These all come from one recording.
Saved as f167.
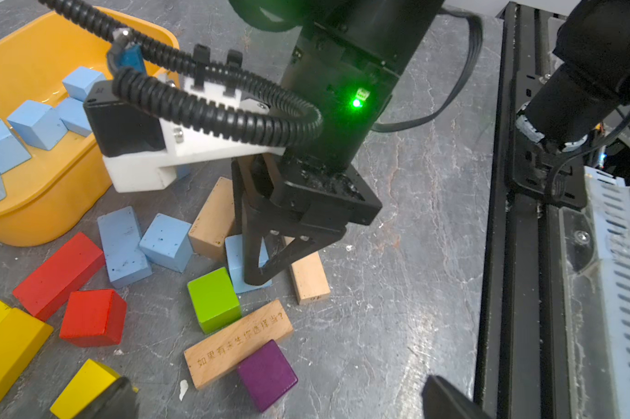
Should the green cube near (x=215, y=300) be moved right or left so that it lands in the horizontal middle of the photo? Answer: right
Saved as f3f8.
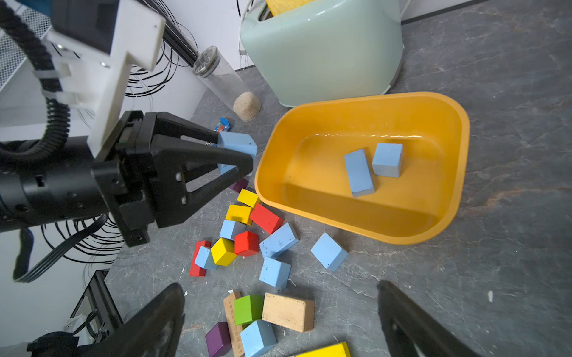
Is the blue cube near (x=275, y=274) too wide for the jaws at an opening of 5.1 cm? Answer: no
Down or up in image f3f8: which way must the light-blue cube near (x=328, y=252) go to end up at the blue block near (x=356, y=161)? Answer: up
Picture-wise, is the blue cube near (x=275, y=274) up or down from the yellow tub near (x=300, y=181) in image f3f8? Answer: down
